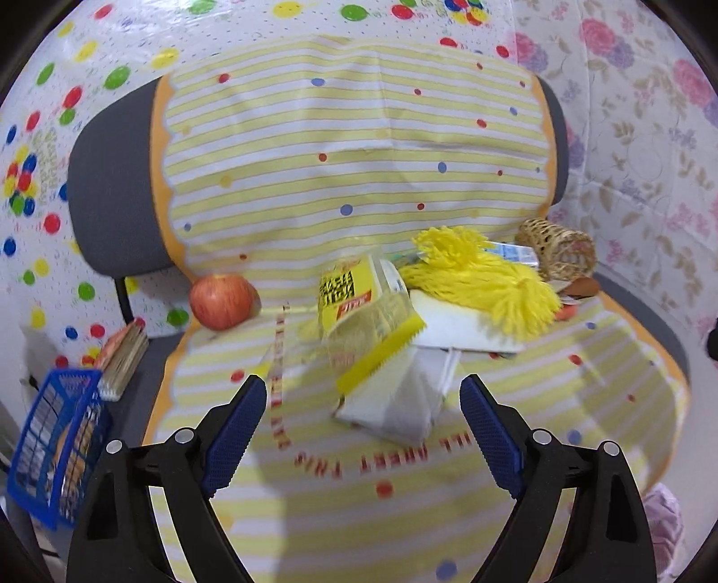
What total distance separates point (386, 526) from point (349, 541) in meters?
0.023

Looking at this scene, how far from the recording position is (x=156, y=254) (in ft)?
0.918

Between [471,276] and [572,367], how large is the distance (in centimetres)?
14.6

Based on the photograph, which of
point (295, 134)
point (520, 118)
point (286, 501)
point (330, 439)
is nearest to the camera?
point (286, 501)

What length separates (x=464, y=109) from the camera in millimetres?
283

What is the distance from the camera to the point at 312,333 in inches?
10.88

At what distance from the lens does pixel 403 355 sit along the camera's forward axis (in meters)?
0.217

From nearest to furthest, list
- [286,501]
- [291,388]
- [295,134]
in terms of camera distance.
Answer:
[286,501] < [291,388] < [295,134]

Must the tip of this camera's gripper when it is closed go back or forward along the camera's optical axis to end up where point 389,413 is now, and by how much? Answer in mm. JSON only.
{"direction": "forward", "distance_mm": 42}

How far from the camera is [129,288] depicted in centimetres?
40.0

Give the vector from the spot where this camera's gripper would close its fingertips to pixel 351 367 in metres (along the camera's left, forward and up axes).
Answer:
(0.007, 0.057, -0.008)

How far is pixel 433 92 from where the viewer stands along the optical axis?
0.883 feet

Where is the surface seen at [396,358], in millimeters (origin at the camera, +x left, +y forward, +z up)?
(-28, 215, -42)

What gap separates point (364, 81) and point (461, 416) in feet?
1.154

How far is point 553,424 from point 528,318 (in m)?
0.090

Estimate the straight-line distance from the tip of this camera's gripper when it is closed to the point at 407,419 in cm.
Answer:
6.2

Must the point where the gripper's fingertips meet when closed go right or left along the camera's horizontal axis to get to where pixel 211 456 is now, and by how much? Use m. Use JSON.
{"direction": "left", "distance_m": 0.042}

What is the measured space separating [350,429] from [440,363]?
86 millimetres

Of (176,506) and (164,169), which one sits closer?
(176,506)

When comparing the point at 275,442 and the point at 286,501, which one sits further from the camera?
the point at 275,442

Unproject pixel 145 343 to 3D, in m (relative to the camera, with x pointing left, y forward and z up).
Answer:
(0.282, 0.278, -0.050)

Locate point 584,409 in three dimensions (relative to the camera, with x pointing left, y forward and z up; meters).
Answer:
(-0.192, 0.168, -0.090)

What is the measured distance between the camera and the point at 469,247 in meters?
0.207

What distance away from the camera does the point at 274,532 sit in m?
0.121

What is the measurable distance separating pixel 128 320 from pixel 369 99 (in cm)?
45.0

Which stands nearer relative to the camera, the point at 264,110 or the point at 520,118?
the point at 264,110

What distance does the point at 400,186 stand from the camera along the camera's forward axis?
0.309 m
